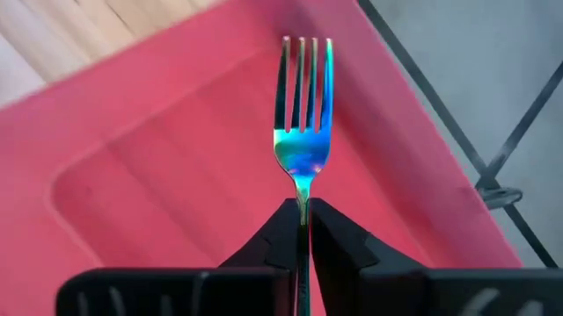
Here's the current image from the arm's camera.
Q: how far do I still have to push forward to be even with the red tray seen at (176, 175)
I need it in m. Roughly is fine.
A: about 0.06 metres
Q: How should I move, left or right, to get my gripper in line with the red tray seen at (176, 175)?
A: left
Q: From the camera, how far is the iridescent fork seen at (305, 133) (m)? Roughly is fine.
A: about 0.10 metres
Q: Find the gripper-frame vertical offset from the pointing axis to the iridescent fork seen at (305, 133). I need it in m. Roughly is fine.
A: up: 0.03 metres
